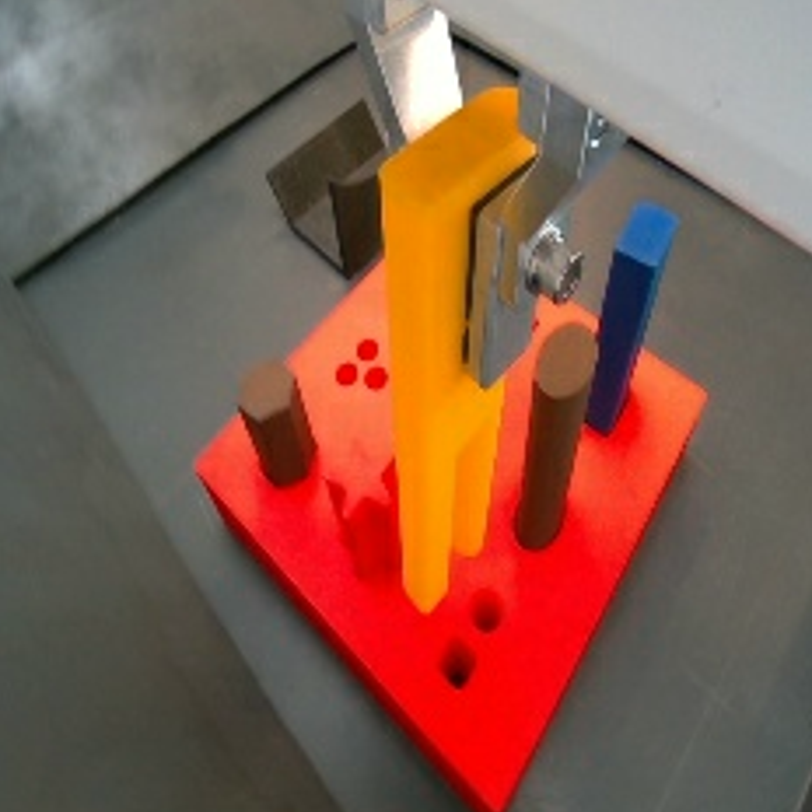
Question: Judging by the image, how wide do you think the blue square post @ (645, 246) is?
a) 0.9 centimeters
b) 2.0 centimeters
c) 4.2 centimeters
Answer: b

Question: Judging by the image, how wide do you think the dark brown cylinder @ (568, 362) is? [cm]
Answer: 2.0 centimeters

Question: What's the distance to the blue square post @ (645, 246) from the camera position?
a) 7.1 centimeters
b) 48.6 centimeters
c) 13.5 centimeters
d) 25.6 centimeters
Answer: d

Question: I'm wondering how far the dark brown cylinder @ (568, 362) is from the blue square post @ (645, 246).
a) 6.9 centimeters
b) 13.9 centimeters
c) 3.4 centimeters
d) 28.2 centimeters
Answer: a

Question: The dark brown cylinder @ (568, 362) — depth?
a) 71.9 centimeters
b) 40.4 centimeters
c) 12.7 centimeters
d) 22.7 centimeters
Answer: d

